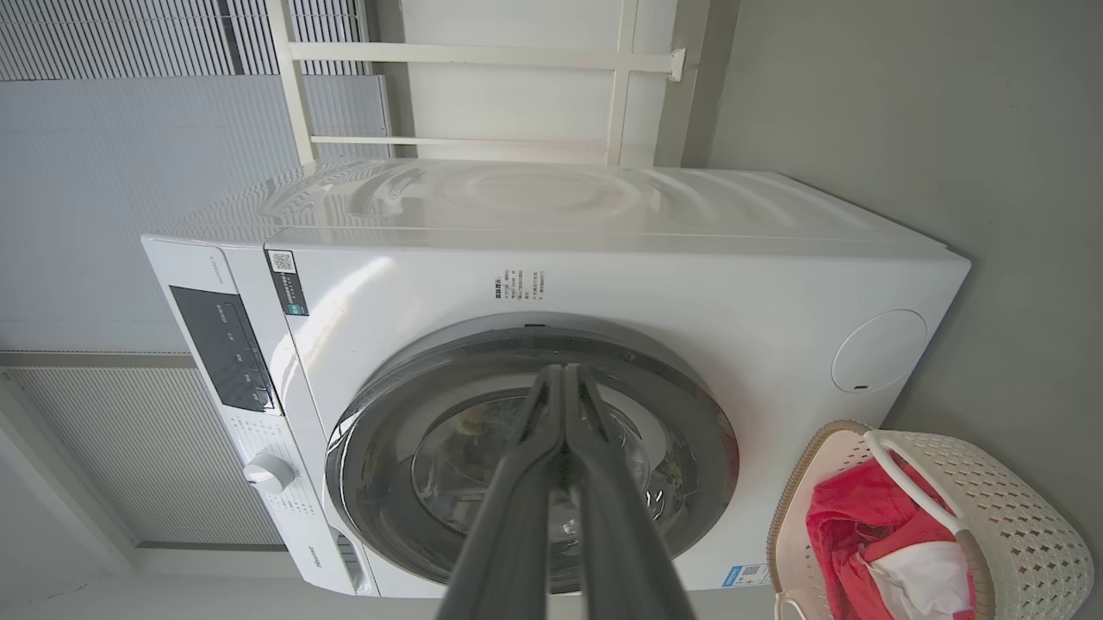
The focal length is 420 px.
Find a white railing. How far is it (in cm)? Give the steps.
Position in the image: (618, 61)
Opposite edges: (283, 82), (627, 82)
Size in the image = 627 - 283 = 344 px
True size ≈ 78.1 cm
Distance = focal length * true size / size in the image = 420 * 78.1 / 344 = 95.4 cm
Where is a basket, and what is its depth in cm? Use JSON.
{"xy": [997, 532], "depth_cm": 28.8}
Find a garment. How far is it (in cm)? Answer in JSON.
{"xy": [867, 522], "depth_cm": 42.1}
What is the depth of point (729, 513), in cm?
55.5
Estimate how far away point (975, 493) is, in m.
0.32
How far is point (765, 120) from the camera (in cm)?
77.4
